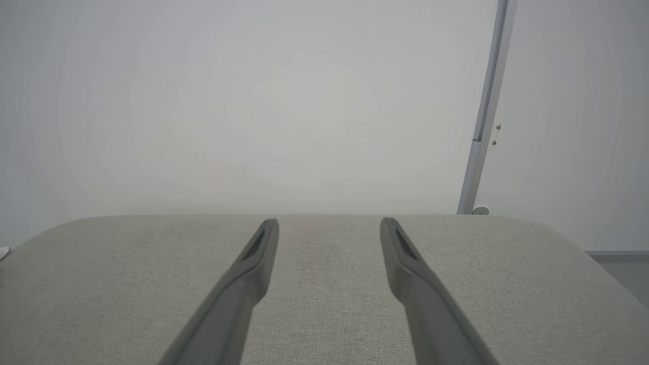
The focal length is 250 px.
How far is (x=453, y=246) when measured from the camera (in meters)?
0.395

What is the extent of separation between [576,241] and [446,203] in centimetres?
48.0

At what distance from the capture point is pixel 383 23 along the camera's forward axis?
0.494 m

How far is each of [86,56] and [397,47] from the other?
0.695 meters

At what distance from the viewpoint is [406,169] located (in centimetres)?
62.4

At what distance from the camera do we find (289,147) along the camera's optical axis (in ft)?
2.034

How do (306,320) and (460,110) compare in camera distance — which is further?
(460,110)

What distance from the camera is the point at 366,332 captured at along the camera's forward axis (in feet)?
0.894

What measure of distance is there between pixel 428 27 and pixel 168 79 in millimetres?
570

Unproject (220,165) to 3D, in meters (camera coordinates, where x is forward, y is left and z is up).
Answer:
(0.651, 0.265, 0.042)

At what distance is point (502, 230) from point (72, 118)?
1.007 metres

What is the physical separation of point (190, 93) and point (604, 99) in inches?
38.65

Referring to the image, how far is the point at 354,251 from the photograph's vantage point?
390 millimetres

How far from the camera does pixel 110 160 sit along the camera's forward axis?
0.668 metres

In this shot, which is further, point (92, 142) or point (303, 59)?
point (92, 142)

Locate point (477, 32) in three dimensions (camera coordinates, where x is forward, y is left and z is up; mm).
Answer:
(491, -308, 297)

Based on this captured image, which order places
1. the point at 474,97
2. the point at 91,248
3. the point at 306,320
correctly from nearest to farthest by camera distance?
the point at 306,320 → the point at 91,248 → the point at 474,97

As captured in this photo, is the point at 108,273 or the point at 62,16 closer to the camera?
the point at 108,273

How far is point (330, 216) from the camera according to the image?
49.5 centimetres

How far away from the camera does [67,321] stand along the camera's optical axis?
306 millimetres

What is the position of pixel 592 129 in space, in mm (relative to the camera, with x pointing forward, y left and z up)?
(600, -678, 130)

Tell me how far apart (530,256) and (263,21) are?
633 mm

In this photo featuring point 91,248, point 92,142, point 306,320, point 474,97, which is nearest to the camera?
point 306,320
